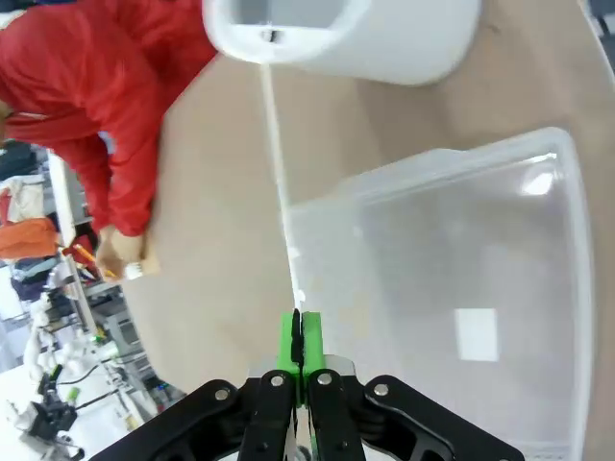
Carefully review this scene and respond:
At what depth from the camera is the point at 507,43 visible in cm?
18.7

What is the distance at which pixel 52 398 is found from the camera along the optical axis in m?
0.547

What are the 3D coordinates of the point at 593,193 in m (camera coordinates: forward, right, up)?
(0.176, 0.192, 0.030)

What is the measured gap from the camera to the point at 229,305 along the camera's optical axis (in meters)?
0.530

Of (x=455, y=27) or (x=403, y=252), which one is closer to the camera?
(x=455, y=27)

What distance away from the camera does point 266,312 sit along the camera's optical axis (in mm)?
464

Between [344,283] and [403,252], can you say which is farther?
[344,283]

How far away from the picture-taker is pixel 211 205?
49.0cm

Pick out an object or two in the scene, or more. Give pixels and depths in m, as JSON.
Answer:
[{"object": "basket", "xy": [452, 161], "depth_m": 0.244}, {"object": "bin", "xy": [346, 33], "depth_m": 0.131}, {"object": "paper", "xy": [275, 142], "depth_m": 0.371}]

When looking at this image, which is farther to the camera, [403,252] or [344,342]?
[344,342]

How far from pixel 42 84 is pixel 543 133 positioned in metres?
0.671

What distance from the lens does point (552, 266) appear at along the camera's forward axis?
0.208 meters

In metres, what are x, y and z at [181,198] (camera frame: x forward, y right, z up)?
(0.553, -0.212, 0.067)

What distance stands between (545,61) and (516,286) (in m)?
0.166

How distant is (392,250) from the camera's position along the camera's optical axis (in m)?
0.302

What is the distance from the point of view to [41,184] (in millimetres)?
3201

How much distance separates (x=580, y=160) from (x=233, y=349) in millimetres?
549

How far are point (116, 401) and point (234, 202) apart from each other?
2.858 metres
